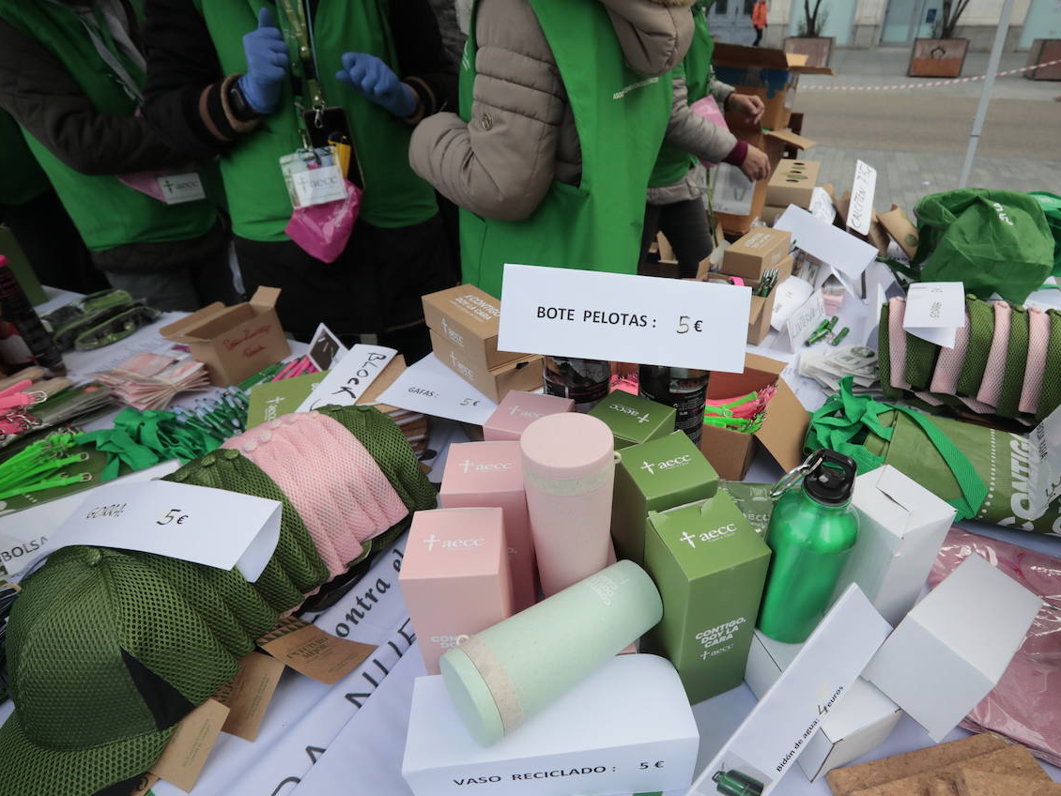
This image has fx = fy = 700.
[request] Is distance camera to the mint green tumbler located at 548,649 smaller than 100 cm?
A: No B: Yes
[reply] B: Yes
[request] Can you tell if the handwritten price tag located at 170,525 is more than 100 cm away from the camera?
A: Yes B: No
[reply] B: No
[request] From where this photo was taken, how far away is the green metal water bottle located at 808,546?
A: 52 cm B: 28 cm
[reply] A: 52 cm
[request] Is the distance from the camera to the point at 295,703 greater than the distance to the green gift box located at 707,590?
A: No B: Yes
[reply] B: Yes
